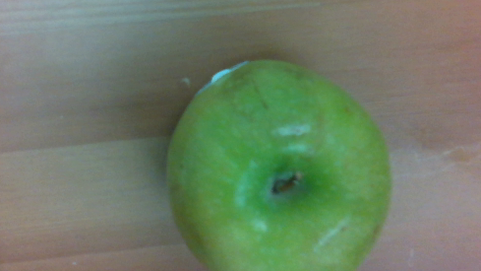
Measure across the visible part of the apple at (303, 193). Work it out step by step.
Real size ≈ 6.9 cm
Opposite edges: (175, 129), (379, 231)
Size in the image = √((379 - 175)² + (231 - 129)²) = 228 px
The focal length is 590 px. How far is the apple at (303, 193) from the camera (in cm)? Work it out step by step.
Depth = focal length × real size / size in the image = 590 × 6.9 / 228 = 17.9 cm
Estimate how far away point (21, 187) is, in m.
0.215
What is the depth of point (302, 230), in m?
0.172
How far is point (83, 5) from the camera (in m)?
0.207
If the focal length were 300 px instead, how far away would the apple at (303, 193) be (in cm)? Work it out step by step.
Depth = focal length × real size / size in the image = 300 × 6.9 / 228 = 9.1 cm
